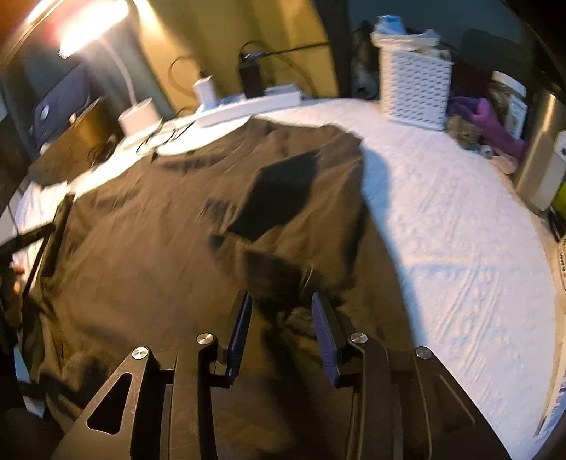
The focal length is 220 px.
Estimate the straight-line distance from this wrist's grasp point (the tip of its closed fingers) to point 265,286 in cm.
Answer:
1.4

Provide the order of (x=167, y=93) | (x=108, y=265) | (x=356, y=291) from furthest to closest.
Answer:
(x=167, y=93)
(x=108, y=265)
(x=356, y=291)

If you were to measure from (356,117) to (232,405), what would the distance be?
0.357 metres

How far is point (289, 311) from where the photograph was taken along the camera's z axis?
127 millimetres

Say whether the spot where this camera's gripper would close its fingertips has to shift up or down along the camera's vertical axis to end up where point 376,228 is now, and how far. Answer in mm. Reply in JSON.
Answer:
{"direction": "up", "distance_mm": 46}

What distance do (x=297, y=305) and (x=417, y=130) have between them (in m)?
0.287

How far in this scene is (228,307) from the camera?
13.6cm

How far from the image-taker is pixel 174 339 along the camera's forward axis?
4.97 inches

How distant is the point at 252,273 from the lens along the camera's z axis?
0.436ft

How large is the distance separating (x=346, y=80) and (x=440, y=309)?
0.371m

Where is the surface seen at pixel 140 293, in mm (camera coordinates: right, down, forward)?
(-119, 44, 152)

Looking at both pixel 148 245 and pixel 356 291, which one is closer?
pixel 356 291

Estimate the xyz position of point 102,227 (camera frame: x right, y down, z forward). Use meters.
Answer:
(-0.236, -0.019, 0.215)

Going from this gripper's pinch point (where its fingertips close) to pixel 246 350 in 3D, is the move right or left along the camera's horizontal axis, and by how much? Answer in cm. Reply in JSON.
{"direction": "left", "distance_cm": 2.2}

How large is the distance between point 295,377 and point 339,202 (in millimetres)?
120

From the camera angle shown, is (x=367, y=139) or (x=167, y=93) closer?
(x=367, y=139)

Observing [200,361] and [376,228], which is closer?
[200,361]

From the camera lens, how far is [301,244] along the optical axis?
14.8 centimetres

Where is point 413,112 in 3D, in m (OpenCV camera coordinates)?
(0.187, -0.184, 0.226)

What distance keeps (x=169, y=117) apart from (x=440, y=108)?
538 millimetres

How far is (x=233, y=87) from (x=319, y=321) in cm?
42.7

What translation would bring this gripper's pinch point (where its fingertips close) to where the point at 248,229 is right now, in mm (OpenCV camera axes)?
(-26, -46, 34)

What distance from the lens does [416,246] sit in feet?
0.464

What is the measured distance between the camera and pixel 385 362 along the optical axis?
0.061 metres

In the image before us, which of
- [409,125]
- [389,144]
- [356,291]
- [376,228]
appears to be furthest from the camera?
[409,125]

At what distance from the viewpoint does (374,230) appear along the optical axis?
0.465ft

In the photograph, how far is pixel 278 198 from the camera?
17.1 centimetres
